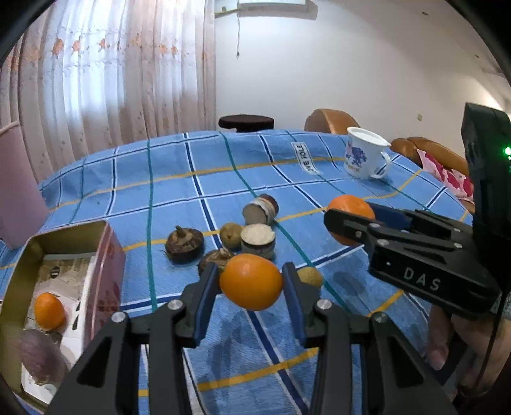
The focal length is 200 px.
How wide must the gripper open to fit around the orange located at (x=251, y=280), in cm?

About 3.7 cm, judging by the image.

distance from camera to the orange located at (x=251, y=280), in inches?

Depth: 4.2 in.

